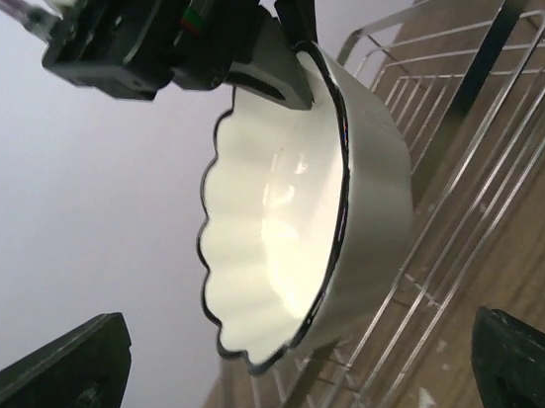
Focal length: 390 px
> Current distance from fingertips to the small white scalloped dish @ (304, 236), in cm?
10.4 cm
